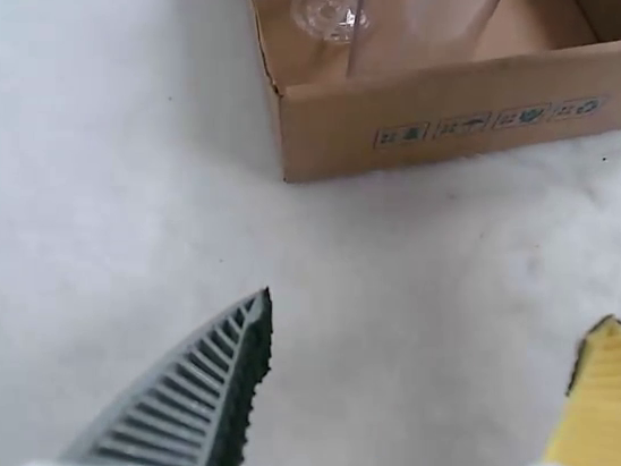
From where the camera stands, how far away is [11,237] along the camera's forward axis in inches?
7.15

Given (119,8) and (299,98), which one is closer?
(299,98)

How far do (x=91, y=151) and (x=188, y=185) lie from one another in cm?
4.0

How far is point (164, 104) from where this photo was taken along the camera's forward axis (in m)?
0.20

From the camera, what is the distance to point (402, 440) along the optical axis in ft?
0.54

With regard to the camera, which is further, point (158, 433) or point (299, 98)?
point (299, 98)

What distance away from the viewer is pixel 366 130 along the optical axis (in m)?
0.16

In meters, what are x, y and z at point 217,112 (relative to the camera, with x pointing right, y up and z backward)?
(-0.037, 0.048, -0.203)

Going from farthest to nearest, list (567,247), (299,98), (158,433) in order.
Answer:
1. (567,247)
2. (299,98)
3. (158,433)

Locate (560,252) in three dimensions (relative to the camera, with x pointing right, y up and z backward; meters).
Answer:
(0.090, -0.007, -0.188)

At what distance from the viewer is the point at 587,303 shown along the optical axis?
18.3cm

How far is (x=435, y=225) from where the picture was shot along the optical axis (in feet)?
0.62

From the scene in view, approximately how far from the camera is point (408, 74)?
139mm

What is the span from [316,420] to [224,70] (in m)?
0.14

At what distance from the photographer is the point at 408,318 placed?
0.18 meters

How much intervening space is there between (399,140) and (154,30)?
11.7cm

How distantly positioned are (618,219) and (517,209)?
37mm

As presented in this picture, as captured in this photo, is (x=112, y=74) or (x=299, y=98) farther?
(x=112, y=74)

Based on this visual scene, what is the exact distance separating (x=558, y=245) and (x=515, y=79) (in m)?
0.07

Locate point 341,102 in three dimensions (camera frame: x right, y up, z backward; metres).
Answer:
(0.009, 0.037, -0.144)

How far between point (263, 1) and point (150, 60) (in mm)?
54

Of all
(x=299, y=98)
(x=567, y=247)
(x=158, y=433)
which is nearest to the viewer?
(x=158, y=433)

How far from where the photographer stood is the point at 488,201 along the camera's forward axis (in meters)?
0.19
